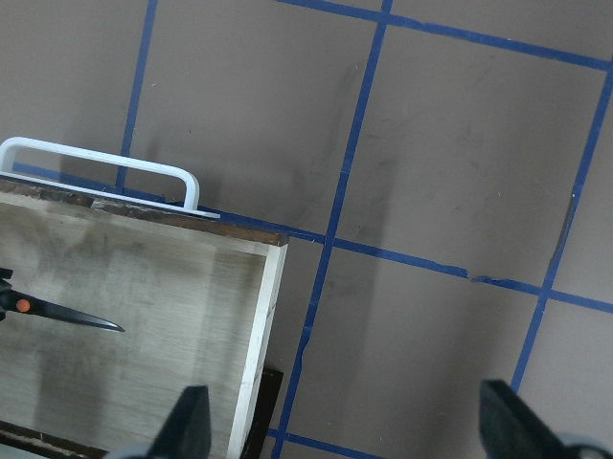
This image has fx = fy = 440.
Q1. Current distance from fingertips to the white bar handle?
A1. 35.0 cm

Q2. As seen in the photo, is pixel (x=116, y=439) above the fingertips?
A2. no

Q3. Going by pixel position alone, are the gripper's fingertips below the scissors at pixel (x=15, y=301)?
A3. yes

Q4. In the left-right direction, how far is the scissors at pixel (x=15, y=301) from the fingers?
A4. left 22.9 cm

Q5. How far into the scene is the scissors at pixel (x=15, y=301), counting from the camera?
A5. 32.6 cm

